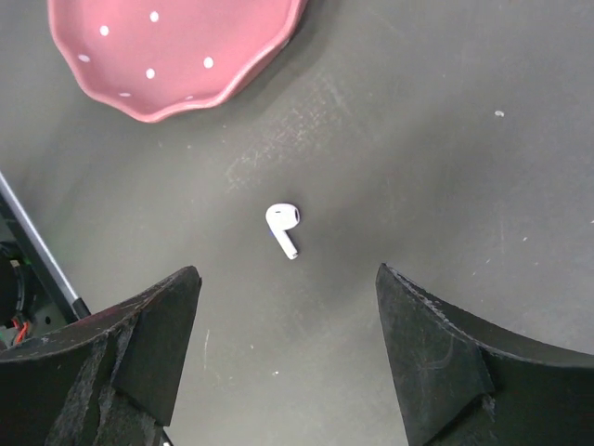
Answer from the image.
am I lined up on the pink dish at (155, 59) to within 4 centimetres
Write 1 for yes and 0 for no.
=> 0
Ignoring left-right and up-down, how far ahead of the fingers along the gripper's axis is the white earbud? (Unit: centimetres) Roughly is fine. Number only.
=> 5
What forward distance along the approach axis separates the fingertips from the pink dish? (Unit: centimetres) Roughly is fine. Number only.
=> 15
